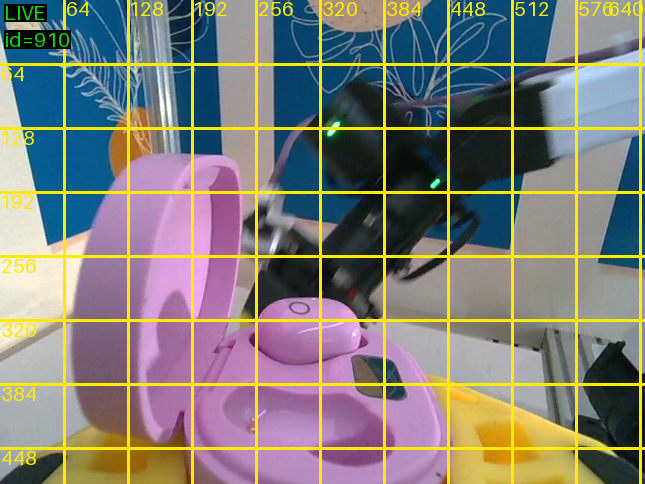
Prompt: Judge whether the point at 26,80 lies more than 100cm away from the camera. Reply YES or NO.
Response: NO

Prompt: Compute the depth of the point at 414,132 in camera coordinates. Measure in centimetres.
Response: 31.2

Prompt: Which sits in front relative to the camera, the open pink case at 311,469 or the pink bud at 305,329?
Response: open pink case

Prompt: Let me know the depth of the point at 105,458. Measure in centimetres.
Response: 6.5

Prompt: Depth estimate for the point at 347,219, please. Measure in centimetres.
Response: 33.5

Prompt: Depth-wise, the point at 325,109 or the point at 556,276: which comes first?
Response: point at 325,109

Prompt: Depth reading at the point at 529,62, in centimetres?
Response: 61.1

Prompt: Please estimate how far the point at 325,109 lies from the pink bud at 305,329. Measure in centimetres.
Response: 25.8

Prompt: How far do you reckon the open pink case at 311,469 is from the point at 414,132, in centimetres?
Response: 28.7

